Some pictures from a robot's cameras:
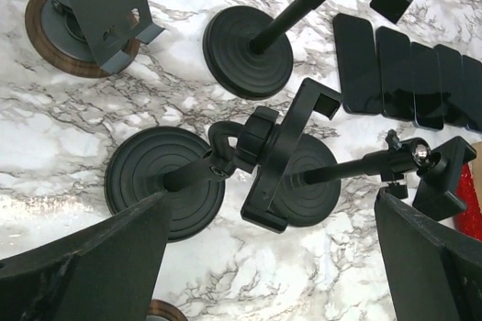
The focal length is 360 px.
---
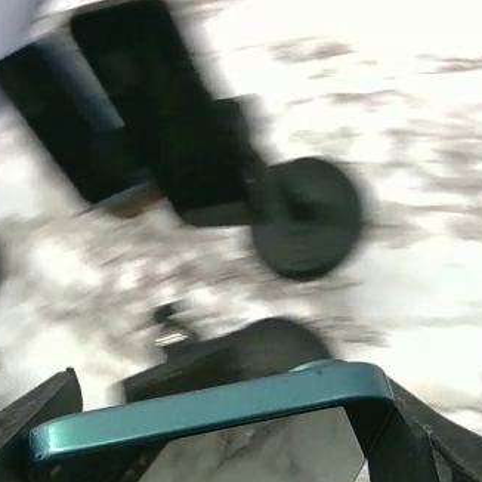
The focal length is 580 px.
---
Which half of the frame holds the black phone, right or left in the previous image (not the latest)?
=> Right
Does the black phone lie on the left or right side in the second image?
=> Left
